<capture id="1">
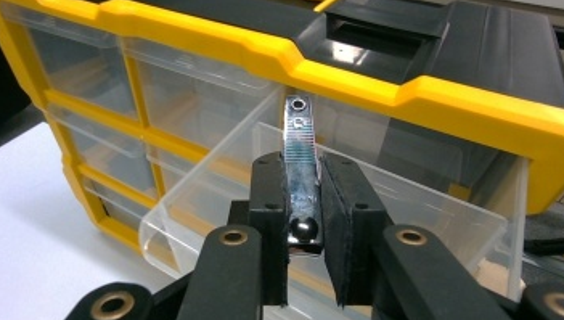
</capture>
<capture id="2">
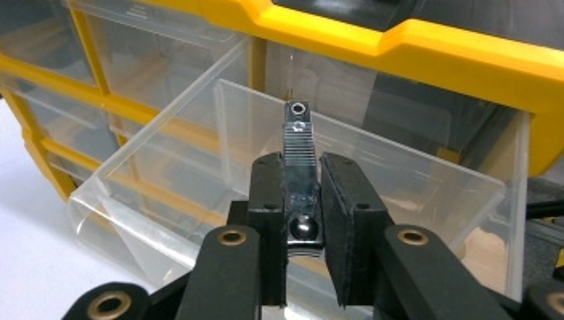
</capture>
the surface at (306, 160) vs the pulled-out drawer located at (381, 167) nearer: The surface at (306, 160).
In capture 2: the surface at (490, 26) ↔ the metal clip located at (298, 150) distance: 9.6cm.
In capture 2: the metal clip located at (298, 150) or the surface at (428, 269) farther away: The metal clip located at (298, 150).
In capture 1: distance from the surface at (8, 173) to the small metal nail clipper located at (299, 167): 59.5cm.
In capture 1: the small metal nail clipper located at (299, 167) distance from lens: 11.1cm.
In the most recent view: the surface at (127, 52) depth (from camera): 21.2cm.
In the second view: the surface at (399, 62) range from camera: 13.5cm.
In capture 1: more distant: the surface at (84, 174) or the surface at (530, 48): The surface at (84, 174).
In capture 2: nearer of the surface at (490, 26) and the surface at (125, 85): The surface at (490, 26).
